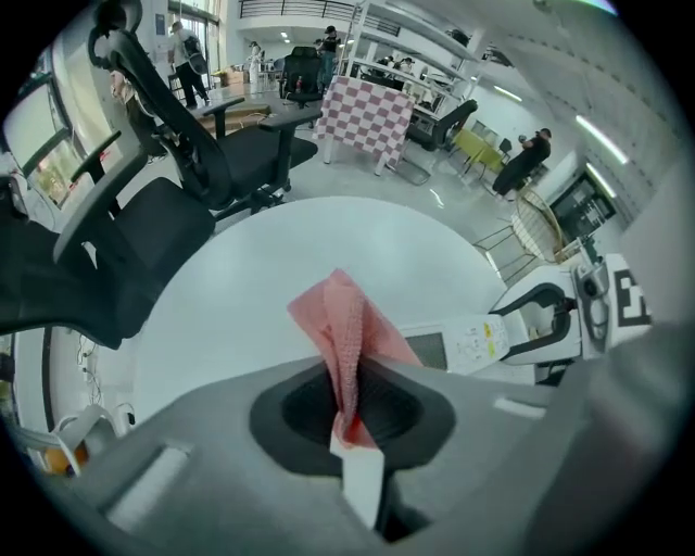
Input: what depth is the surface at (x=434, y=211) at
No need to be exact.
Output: I'd estimate 57 inches.
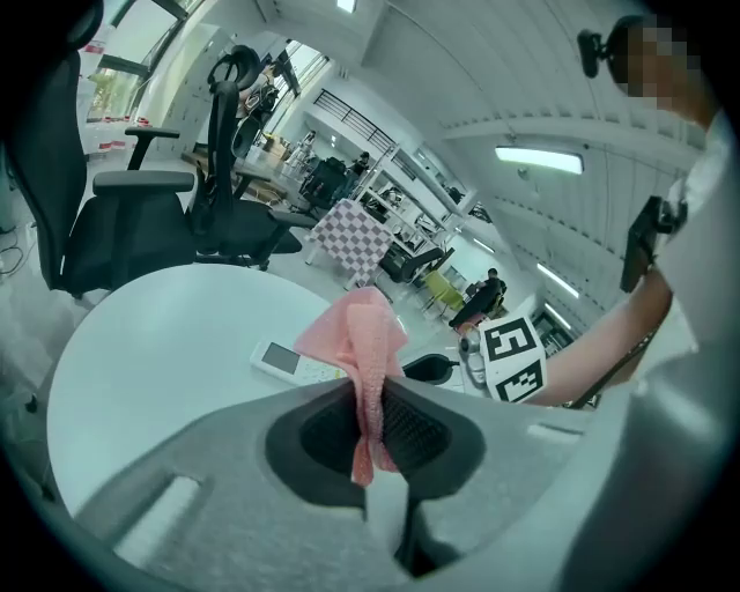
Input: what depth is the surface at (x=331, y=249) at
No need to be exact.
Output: I'd estimate 66 inches.
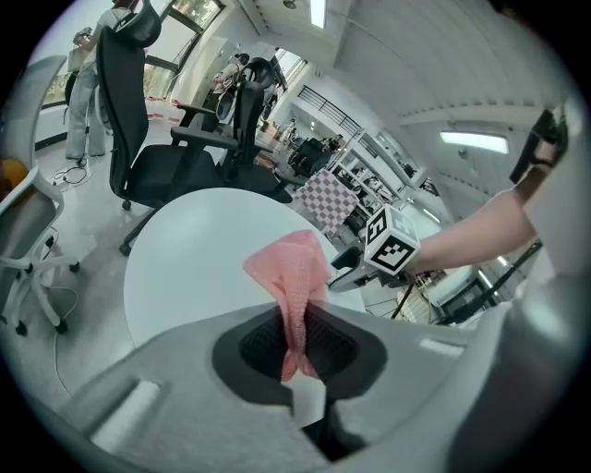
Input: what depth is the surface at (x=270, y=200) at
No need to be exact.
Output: I'd estimate 16 inches.
